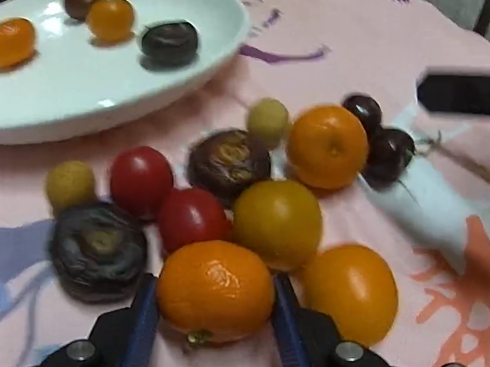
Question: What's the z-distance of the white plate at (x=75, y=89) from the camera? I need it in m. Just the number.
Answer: 0.223

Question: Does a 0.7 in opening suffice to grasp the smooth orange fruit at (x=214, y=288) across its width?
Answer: No

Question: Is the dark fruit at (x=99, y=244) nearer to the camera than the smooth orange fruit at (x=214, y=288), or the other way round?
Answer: smooth orange fruit

